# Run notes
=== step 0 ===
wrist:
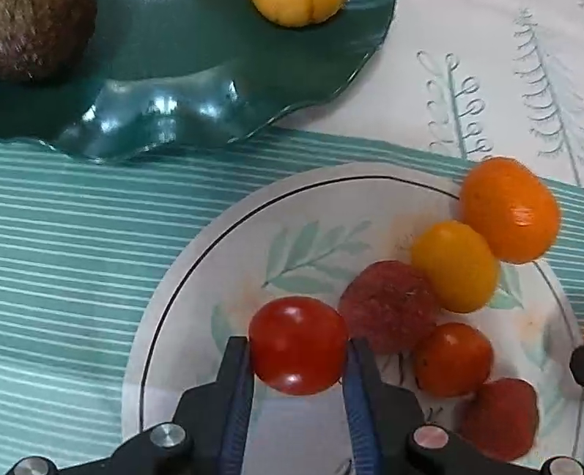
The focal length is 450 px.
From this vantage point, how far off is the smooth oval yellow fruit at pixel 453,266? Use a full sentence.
The camera depth at the smooth oval yellow fruit at pixel 453,266 is 15.4 cm.

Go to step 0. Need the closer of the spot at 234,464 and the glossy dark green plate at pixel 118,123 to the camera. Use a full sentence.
Comparing how far the spot at 234,464 and the glossy dark green plate at pixel 118,123 are from the camera, the nearer is the spot at 234,464.

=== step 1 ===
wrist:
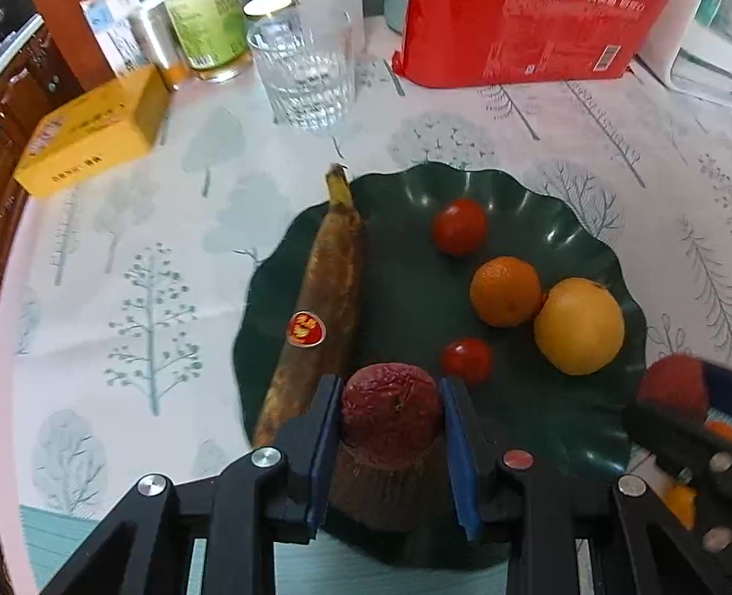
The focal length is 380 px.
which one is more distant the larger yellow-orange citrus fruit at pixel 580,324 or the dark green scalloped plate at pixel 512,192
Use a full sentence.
Seen from the camera, of the larger yellow-orange citrus fruit at pixel 580,324 and the dark green scalloped plate at pixel 512,192 the further one is the dark green scalloped plate.

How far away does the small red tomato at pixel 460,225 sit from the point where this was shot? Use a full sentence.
In this image, the depth of the small red tomato at pixel 460,225 is roughly 21.9 cm.

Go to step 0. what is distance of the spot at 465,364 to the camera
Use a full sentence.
Seen from the camera, the spot at 465,364 lies at a depth of 14.6 cm.

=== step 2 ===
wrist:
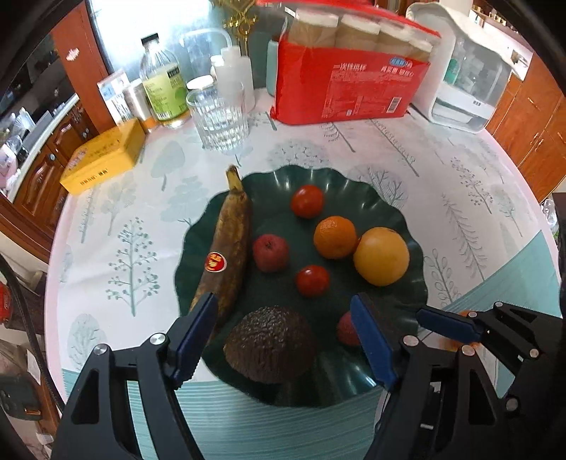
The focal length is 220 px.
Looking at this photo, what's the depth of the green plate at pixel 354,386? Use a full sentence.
Along the camera's viewing axis, the green plate at pixel 354,386 is 14.3 cm out.

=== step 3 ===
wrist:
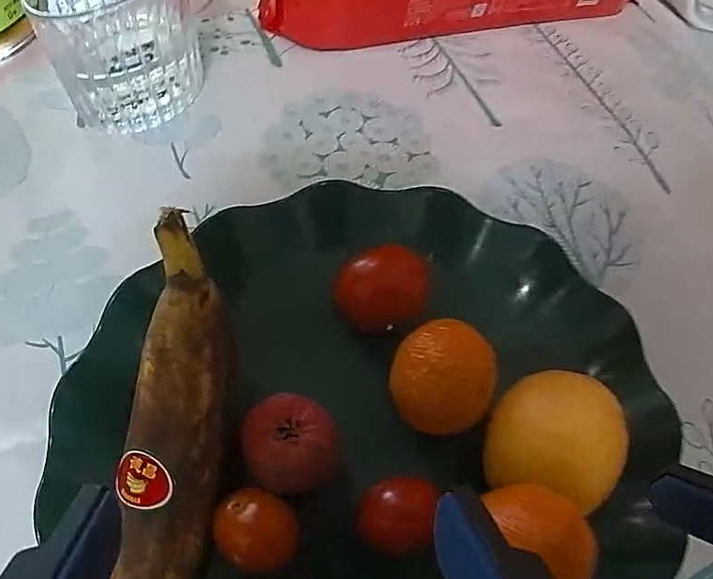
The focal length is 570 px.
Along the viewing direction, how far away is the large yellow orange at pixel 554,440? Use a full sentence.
Looking through the camera, the large yellow orange at pixel 554,440 is about 16.7 cm away.

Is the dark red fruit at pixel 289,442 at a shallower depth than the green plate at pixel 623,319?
Yes.

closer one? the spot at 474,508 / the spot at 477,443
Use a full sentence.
Between the spot at 474,508 and the spot at 477,443, the one closer to the camera is the spot at 474,508.

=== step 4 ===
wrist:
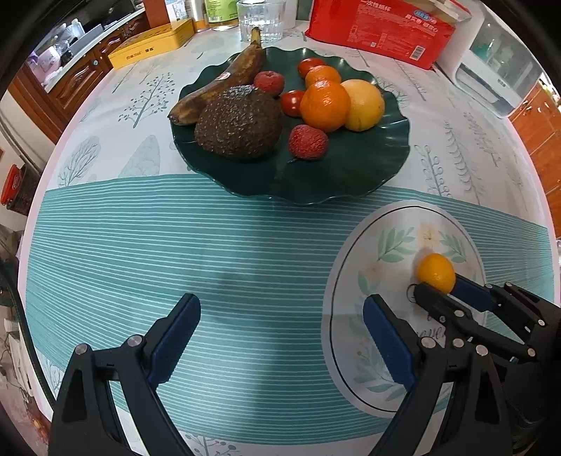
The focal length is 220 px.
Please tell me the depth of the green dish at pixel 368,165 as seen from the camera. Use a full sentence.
In camera coordinates, the green dish at pixel 368,165 has a depth of 16.7 cm.

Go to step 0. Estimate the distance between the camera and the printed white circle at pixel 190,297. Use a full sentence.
The z-distance from the camera to the printed white circle at pixel 190,297 is 15.8 cm.

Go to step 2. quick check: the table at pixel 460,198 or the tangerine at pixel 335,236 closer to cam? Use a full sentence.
Of the table at pixel 460,198 and the tangerine at pixel 335,236, the camera is closer to the tangerine.

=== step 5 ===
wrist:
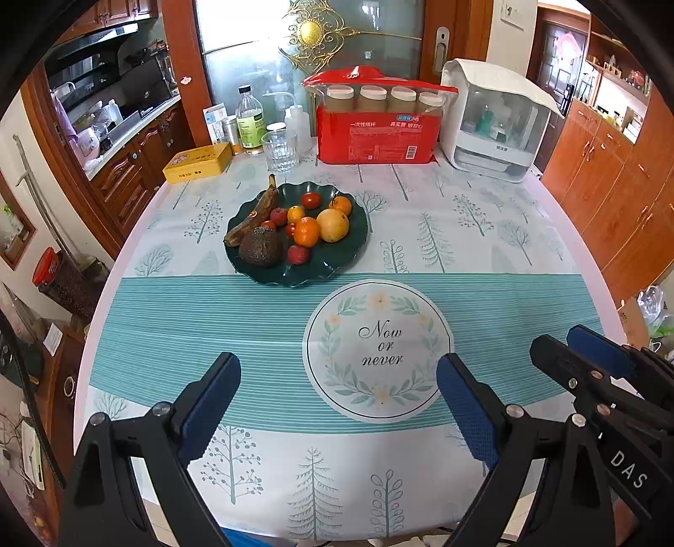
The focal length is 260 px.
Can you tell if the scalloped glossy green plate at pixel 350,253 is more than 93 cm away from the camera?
No.

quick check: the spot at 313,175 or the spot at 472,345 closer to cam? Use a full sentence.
Between the spot at 472,345 and the spot at 313,175, the nearer to the camera turns out to be the spot at 472,345.

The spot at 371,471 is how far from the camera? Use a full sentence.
The camera sees the spot at 371,471 at a depth of 24.1 cm.

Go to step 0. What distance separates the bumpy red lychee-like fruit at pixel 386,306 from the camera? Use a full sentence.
In camera coordinates, the bumpy red lychee-like fruit at pixel 386,306 has a depth of 14.3 cm.

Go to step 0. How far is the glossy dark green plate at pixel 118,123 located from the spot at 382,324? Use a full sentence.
The distance of the glossy dark green plate at pixel 118,123 from the spot at 382,324 is about 12.2 cm.

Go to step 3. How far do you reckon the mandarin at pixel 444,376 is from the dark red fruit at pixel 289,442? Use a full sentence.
The distance separating the mandarin at pixel 444,376 and the dark red fruit at pixel 289,442 is roughly 5.5 cm.

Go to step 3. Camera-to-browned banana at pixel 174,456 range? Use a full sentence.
Relative to the camera, the browned banana at pixel 174,456 sits at a depth of 16.5 cm.

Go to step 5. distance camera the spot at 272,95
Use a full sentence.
The distance between the camera and the spot at 272,95 comes out to 53.8 cm.

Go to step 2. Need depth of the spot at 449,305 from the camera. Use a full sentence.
Seen from the camera, the spot at 449,305 lies at a depth of 18.8 cm.

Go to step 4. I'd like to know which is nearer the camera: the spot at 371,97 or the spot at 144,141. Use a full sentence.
Between the spot at 144,141 and the spot at 371,97, the nearer to the camera turns out to be the spot at 371,97.

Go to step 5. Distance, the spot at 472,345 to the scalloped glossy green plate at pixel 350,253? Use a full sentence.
Taking depth into account, the spot at 472,345 and the scalloped glossy green plate at pixel 350,253 are 22.7 cm apart.

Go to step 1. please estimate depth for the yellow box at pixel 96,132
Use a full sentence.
Measured from the camera, the yellow box at pixel 96,132 is 26.8 cm away.

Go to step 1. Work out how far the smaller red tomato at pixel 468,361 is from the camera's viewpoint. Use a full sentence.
The photo places the smaller red tomato at pixel 468,361 at a depth of 18.6 cm.

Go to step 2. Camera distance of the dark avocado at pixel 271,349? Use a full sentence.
By my estimate, the dark avocado at pixel 271,349 is 12.5 cm from the camera.

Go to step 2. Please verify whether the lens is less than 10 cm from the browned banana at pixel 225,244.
No.

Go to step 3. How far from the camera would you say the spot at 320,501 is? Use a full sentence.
By my estimate, the spot at 320,501 is 19.0 cm from the camera.

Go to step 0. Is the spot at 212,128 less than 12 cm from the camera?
No.

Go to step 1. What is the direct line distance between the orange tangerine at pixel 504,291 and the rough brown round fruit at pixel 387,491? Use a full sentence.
Measured in 3D, the distance from the orange tangerine at pixel 504,291 to the rough brown round fruit at pixel 387,491 is 11.5 cm.

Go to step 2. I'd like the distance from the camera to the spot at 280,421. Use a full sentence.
The camera sees the spot at 280,421 at a depth of 14.7 cm.

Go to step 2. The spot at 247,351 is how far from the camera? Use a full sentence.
The distance from the camera to the spot at 247,351 is 12.8 cm.

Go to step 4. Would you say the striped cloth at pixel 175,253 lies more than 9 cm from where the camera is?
Yes.

